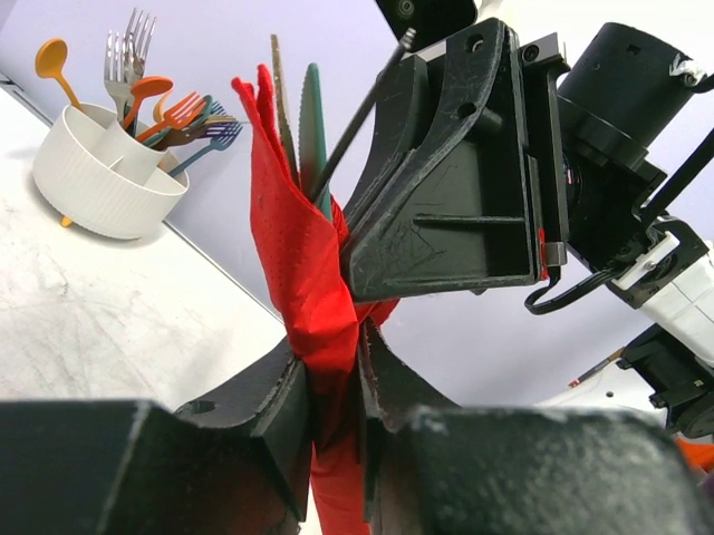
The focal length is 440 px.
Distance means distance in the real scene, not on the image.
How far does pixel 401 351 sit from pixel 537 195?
2.008 feet

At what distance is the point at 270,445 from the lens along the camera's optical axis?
0.199ft

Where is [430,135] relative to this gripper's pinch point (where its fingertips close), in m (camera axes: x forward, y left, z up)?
(0.003, -0.031, 0.065)

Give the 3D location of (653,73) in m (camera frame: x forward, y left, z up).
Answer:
(0.197, -0.136, 0.091)

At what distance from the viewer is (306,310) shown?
10.1 centimetres

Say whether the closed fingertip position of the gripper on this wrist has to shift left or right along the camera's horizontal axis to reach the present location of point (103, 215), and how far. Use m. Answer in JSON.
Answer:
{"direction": "left", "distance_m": 0.270}

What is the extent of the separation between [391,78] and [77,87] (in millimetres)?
642

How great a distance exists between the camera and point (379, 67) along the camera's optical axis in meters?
0.595

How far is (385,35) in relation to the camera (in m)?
0.582

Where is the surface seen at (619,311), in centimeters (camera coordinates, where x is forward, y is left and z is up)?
(69.4, -42.3, -6.3)

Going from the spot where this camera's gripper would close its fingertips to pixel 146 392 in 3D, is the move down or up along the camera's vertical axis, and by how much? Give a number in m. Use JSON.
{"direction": "down", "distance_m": 0.096}

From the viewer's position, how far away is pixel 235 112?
631 millimetres

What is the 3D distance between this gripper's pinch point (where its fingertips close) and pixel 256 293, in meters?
0.607

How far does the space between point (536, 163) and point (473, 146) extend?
2.6 centimetres

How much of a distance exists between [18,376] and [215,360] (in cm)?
20.0

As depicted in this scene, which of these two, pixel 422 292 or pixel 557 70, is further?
pixel 557 70

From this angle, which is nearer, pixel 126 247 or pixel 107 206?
pixel 107 206

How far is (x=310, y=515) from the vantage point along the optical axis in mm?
451

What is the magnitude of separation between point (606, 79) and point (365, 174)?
0.443 ft

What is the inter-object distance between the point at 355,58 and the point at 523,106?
489mm

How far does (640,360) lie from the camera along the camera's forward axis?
0.433 meters

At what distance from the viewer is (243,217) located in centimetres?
69.0

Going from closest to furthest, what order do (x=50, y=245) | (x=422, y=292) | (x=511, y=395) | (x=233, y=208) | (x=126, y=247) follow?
(x=422, y=292) < (x=50, y=245) < (x=126, y=247) < (x=233, y=208) < (x=511, y=395)

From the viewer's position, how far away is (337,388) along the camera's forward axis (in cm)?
10.7

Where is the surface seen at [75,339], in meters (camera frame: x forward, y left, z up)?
(0.391, 0.252, -0.060)

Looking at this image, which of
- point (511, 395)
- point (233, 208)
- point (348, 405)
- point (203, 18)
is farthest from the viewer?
point (511, 395)
